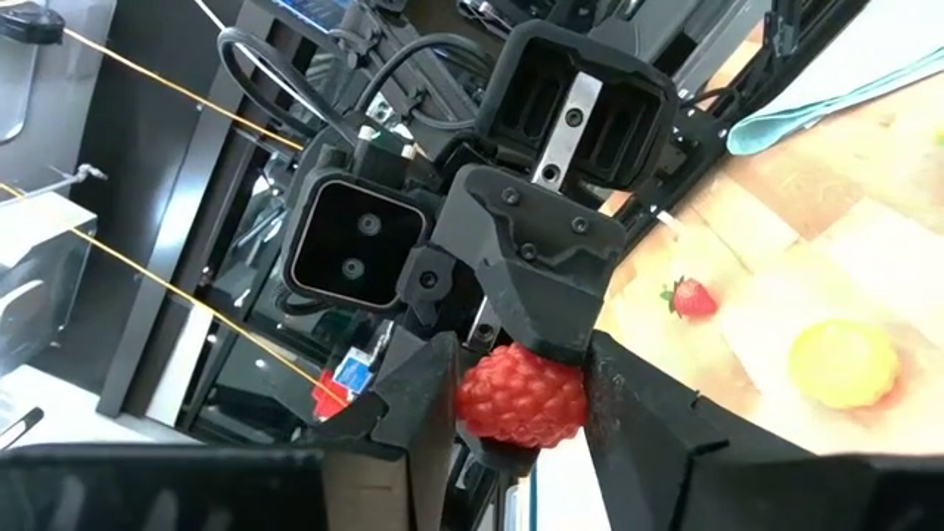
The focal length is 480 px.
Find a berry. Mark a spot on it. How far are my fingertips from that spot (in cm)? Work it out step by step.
Where the fingertips would meet: pixel (520, 353), depth ≈ 11.0 cm
Berry: pixel (522, 400), depth ≈ 9.4 cm
Forward = object depth − fingertip depth = 9.4 − 11.0 = -1.6 cm
Right of the fingertips ≈ -0.1 cm
Down from the fingertips ≈ 0.6 cm
Straight-line distance = √(forward² + right² + down²) = √((-1.6)² + (-0.1)² + 0.6²) = 1.7 cm
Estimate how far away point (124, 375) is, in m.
3.85
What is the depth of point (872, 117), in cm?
37.5
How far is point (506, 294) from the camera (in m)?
0.11
